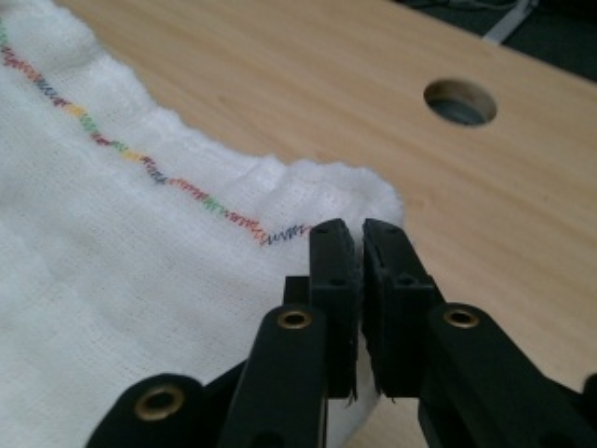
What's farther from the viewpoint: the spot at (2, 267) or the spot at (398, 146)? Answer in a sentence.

I think the spot at (398, 146).

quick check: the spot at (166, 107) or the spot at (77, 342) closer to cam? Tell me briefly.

the spot at (77, 342)

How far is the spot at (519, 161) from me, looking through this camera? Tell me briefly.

Estimated at 23.9 centimetres.

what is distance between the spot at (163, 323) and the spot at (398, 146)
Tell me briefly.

Best guess: 16.6 centimetres.

